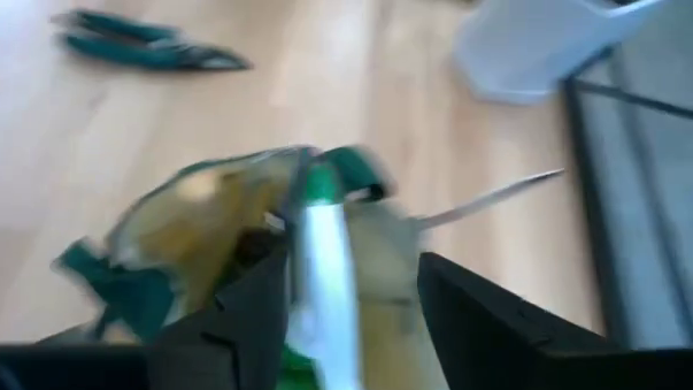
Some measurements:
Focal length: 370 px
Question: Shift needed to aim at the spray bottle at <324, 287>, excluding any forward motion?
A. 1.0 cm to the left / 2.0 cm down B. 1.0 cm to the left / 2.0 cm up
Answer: A

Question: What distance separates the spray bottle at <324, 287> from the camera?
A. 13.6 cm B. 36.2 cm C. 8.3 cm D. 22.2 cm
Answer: A

